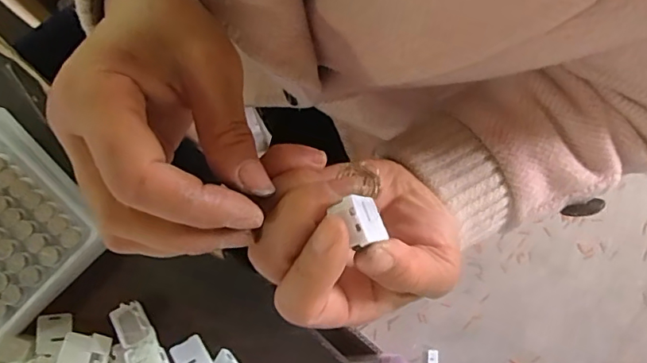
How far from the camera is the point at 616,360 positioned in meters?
0.977

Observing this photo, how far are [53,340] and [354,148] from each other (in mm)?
280

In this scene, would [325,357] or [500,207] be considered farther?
[325,357]

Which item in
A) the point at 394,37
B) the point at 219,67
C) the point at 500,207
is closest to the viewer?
the point at 219,67

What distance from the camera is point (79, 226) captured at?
32.0cm

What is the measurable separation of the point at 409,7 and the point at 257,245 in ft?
0.384

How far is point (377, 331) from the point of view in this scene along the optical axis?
3.346 ft

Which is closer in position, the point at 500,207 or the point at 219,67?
the point at 219,67

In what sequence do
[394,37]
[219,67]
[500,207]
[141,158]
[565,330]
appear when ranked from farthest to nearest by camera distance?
[565,330] > [500,207] > [394,37] > [219,67] > [141,158]

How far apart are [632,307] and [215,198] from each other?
3.550 ft

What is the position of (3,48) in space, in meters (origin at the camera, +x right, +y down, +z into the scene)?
(-0.232, -0.097, 0.375)

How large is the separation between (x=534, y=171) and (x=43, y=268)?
299 millimetres

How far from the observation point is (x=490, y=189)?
0.278 meters

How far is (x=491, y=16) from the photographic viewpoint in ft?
0.676

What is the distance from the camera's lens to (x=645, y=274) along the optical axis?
1.006 metres

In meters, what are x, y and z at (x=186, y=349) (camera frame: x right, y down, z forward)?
(-0.087, 0.107, 0.324)

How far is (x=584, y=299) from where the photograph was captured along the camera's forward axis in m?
1.013

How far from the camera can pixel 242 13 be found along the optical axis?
0.238m

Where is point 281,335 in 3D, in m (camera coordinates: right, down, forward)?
(-0.027, 0.102, 0.336)

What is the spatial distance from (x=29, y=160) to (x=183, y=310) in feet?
0.457

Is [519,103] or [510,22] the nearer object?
[510,22]

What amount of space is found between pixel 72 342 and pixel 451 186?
246mm

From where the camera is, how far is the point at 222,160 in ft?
0.642
